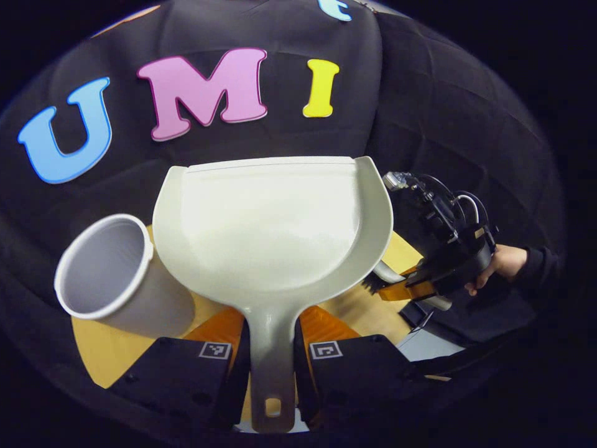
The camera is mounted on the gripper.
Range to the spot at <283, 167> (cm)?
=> Approximately 15.6 centimeters.
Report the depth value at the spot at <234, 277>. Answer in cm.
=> Approximately 13.5 centimeters.
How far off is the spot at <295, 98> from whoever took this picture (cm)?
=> Approximately 44.5 centimeters.
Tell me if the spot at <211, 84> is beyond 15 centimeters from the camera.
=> Yes.
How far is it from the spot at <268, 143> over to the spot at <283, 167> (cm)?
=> Approximately 42.0 centimeters.
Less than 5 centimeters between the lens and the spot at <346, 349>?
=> No.
